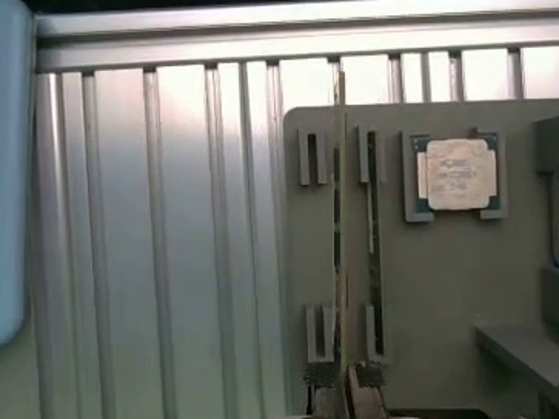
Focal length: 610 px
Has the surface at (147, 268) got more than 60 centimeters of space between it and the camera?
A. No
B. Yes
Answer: A
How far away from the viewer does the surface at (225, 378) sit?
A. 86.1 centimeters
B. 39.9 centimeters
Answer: B
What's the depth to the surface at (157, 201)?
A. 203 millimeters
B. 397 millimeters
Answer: B
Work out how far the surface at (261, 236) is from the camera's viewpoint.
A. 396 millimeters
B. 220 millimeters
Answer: A
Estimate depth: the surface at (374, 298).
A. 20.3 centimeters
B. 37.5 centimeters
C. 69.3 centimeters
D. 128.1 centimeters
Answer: B
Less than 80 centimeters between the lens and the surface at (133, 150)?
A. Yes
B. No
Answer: A
